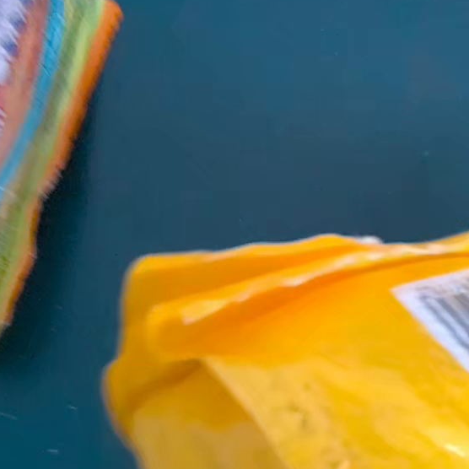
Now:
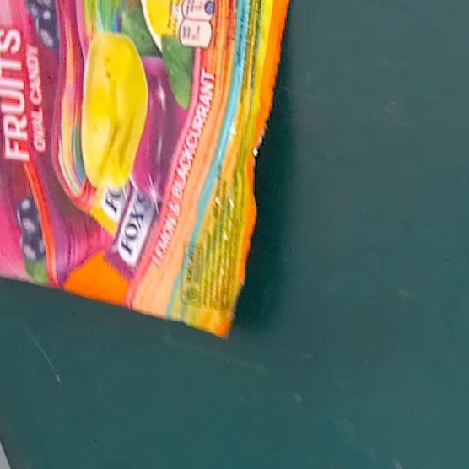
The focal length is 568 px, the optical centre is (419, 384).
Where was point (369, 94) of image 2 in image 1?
[175, 170]
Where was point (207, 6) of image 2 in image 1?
[6, 43]
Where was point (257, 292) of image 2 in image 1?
[21, 335]
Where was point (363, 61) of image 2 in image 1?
[171, 140]
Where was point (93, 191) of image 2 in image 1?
out of view
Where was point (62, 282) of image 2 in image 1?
out of view
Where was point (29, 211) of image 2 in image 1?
out of view
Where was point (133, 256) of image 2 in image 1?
out of view
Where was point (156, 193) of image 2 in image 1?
out of view
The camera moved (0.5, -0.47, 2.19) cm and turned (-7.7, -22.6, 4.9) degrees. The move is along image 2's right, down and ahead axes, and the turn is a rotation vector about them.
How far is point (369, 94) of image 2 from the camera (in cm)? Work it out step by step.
Match in image 1: (175, 170)
Lens distortion: small, but non-square pixels can throw off triangulation
Estimated depth ~ 19.6 cm
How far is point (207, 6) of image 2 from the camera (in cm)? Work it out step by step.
Match in image 1: (6, 43)
Lens distortion: small, but non-square pixels can throw off triangulation
Estimated depth ~ 19.7 cm
